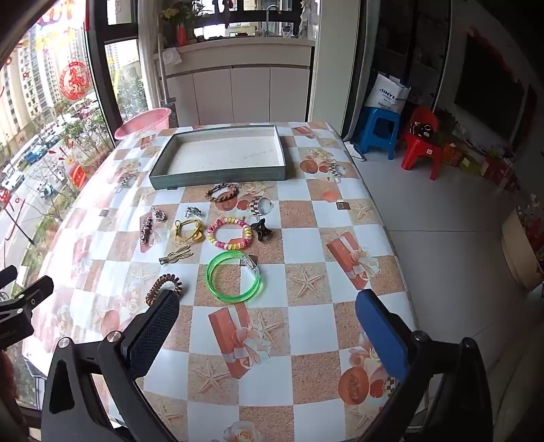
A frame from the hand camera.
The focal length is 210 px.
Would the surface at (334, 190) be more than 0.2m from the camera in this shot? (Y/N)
Y
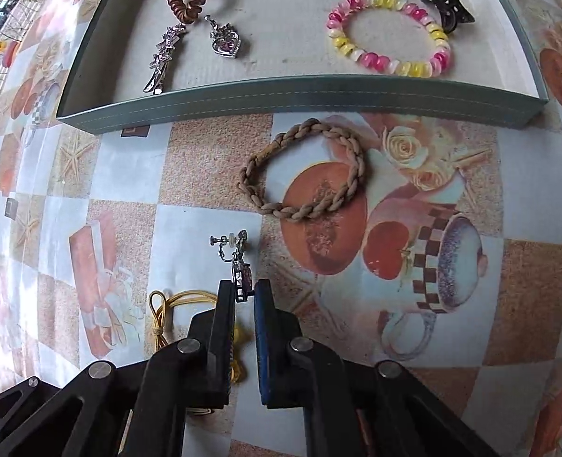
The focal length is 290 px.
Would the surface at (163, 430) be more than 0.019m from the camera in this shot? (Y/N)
Y
